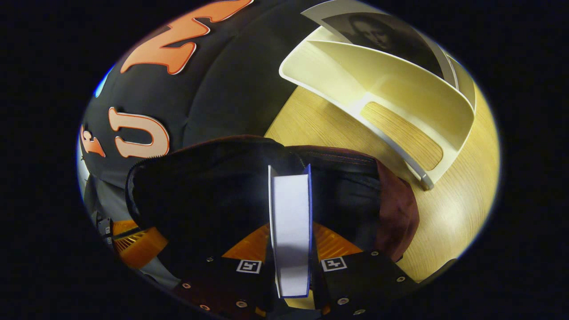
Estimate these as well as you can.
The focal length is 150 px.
> When you look at this photo, can you tell me which of the two, the point at (311,110) or the point at (302,226), is positioned farther away from the camera that took it?
The point at (311,110)
> What's the range from the camera to the point at (290,86)? [mm]
435 mm
> Is the point at (260,135) or is the point at (178,125) the farther one from the camera?
The point at (260,135)
> Does the point at (328,244) fall at a range of less than 50 mm from the camera? Yes or no?
No
> what depth is the point at (329,138) at
[mm]
311 mm
